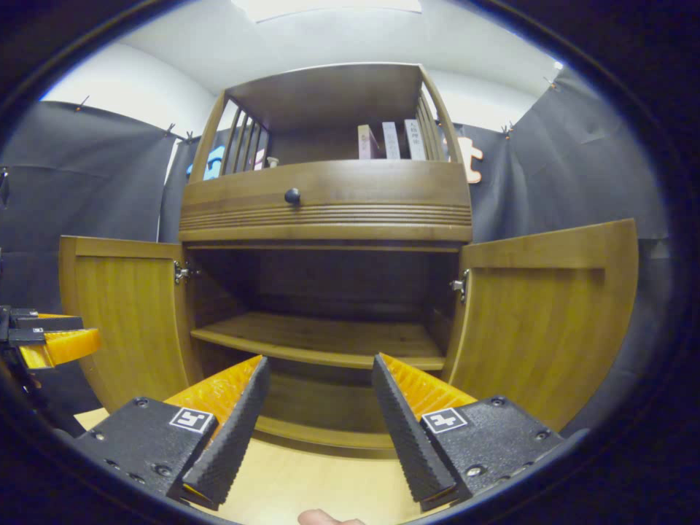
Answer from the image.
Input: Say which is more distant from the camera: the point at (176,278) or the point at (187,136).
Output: point at (187,136)
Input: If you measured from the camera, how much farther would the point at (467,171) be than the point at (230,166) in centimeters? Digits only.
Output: 31.5
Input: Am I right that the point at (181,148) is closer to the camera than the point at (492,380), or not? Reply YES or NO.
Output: NO
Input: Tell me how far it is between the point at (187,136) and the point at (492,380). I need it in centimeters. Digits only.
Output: 161.8
